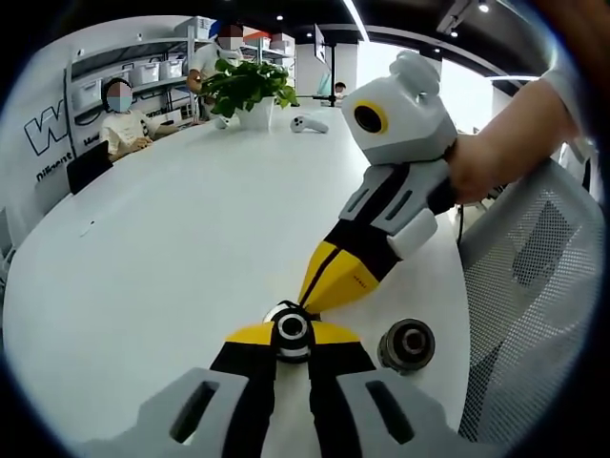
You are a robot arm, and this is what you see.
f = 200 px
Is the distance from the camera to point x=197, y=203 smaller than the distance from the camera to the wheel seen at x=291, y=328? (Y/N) N
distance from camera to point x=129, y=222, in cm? I'd say 23.9 cm.
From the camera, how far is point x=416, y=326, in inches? Roughly 4.6 in from the viewpoint.
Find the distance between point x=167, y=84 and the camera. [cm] The depth is 135.2 cm.
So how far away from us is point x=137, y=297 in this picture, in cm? Somewhere near 14.6 cm.
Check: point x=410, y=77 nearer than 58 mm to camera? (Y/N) N
